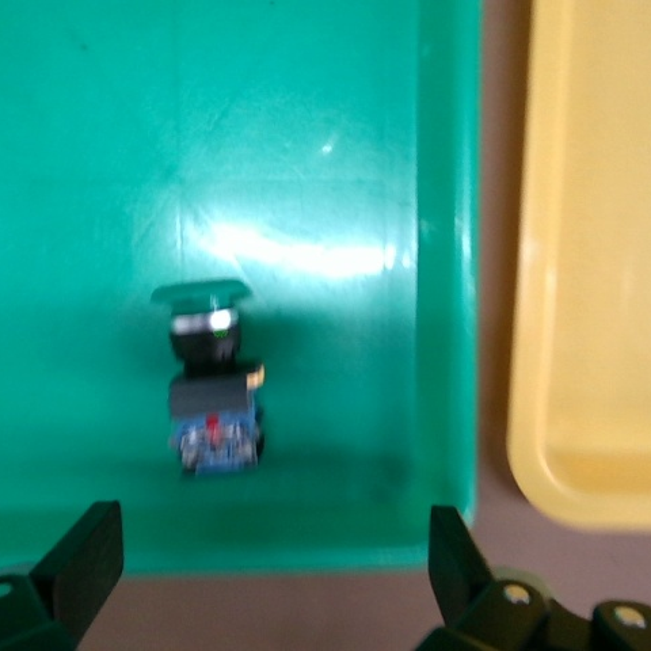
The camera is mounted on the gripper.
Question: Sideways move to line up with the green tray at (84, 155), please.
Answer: 8.9 cm to the left

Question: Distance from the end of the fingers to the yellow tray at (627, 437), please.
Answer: 17.9 cm

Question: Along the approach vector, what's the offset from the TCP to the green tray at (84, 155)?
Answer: 8.1 cm

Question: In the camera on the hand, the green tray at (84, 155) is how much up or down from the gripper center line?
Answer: 12.7 cm up

